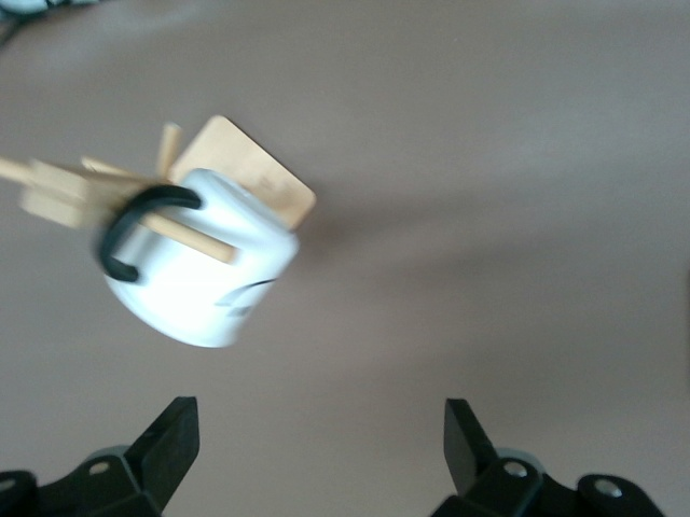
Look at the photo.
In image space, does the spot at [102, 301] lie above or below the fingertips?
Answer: above
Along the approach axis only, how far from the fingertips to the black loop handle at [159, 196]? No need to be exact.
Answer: 7 centimeters
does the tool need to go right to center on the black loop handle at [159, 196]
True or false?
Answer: false
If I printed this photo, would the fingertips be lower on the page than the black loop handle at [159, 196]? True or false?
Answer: true
